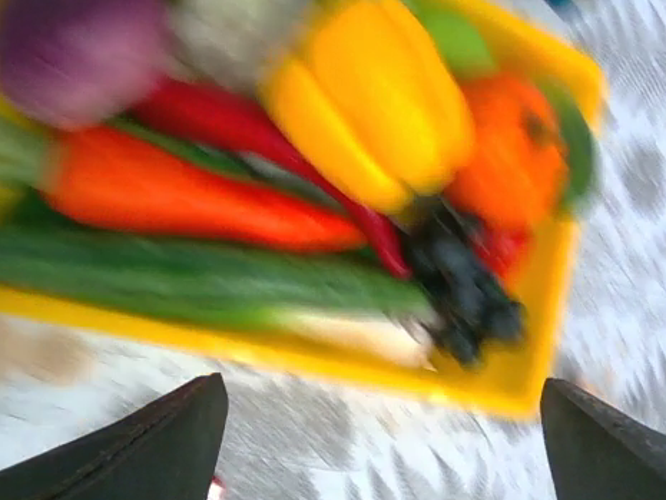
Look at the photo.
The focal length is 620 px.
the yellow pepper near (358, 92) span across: 8.7 cm
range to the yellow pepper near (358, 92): 24.9 cm
